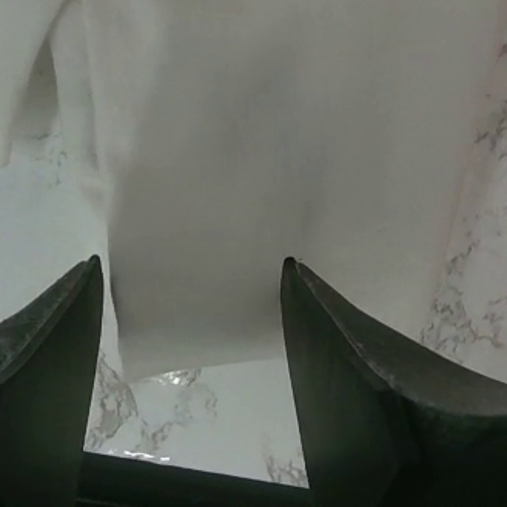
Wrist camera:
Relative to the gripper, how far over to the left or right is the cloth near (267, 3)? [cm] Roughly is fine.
2 to the right

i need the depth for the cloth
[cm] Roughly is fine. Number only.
16

